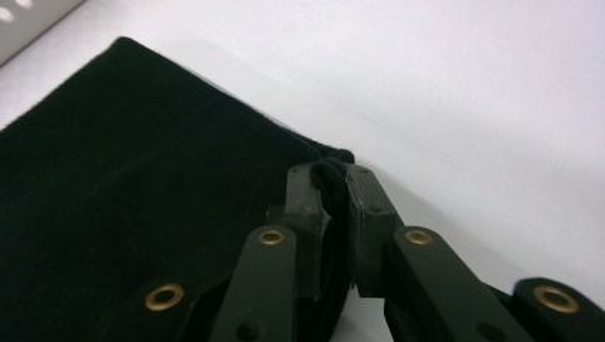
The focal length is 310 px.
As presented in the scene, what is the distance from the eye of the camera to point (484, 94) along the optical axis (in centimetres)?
13.9

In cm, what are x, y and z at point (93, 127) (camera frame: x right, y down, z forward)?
(-10.7, -2.2, 15.9)

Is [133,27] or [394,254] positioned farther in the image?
[133,27]

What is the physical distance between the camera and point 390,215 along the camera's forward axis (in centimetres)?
7.7

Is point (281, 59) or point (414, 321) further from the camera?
point (281, 59)

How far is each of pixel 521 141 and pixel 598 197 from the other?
0.03 meters

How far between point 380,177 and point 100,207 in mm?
115

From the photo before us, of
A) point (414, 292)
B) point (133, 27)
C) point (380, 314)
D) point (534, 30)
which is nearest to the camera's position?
point (414, 292)

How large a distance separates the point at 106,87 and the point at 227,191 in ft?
0.34

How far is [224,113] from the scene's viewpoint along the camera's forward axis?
5.87 inches

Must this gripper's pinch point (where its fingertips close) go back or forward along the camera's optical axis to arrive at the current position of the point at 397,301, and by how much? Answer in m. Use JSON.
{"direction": "back", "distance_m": 0.045}

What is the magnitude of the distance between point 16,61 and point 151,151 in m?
0.16

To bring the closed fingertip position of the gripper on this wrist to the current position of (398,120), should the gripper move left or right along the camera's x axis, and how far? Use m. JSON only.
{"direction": "right", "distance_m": 0.035}

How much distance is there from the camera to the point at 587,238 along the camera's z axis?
0.355ft

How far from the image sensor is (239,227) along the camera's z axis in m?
0.12

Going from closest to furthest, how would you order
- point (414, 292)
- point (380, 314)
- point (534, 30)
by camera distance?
point (414, 292), point (380, 314), point (534, 30)

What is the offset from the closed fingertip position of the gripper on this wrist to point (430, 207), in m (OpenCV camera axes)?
(0.042, 0.008, 0.010)

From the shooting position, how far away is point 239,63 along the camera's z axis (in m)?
0.17

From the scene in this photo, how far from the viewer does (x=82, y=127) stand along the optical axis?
0.524 ft

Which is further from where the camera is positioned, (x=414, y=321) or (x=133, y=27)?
(x=133, y=27)

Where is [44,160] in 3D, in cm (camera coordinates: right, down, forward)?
(-12.6, -0.5, 15.1)

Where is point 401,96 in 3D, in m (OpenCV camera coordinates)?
(0.047, -0.035, 0.146)

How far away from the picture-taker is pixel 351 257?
0.09 metres

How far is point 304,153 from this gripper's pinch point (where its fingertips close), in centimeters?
2.2

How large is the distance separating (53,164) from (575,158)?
22.8 cm

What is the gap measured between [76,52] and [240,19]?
0.12 m

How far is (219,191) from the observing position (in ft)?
0.41
